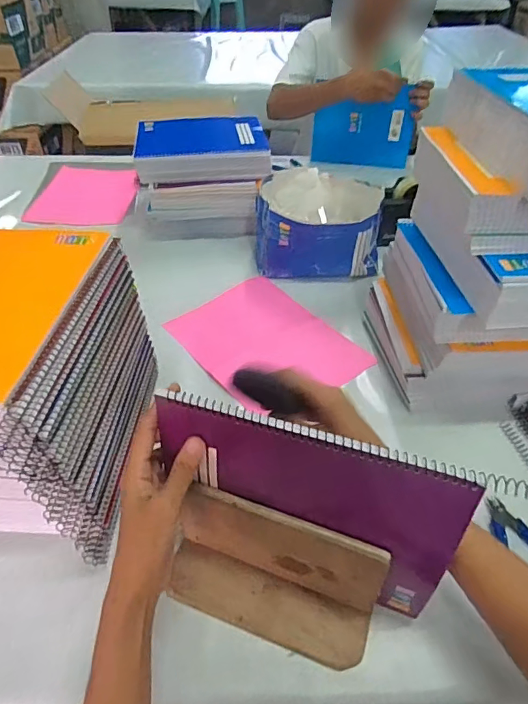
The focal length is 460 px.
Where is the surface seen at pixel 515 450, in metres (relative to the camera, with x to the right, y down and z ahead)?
(0.310, 0.121, 0.563)

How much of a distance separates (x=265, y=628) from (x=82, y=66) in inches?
85.67

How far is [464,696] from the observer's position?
388 mm

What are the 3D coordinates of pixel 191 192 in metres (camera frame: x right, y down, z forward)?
(-0.136, -0.299, 0.855)

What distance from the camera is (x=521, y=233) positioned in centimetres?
46.1

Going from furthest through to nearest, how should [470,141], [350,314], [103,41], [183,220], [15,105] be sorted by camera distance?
[103,41] → [15,105] → [183,220] → [350,314] → [470,141]

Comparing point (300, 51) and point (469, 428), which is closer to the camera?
point (469, 428)

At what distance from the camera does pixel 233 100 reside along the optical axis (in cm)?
118.8

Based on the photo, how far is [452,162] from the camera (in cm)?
49.0

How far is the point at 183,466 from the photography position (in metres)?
0.368

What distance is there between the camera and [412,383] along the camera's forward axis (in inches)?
23.28

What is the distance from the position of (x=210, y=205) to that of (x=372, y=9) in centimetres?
69.8

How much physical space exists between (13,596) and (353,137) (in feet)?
3.678

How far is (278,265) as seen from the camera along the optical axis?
795 millimetres

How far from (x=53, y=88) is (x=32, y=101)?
1.837 ft

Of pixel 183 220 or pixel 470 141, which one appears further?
pixel 183 220

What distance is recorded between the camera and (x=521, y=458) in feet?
1.823

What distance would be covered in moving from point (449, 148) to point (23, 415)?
1.717 ft

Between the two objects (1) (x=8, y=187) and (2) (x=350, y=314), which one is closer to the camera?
(2) (x=350, y=314)

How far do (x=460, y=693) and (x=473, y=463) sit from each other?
0.251m

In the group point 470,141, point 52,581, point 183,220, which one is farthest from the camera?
point 183,220

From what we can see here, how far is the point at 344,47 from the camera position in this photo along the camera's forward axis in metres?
1.178

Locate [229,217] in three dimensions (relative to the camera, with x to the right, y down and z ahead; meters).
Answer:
(-0.066, -0.260, 0.885)
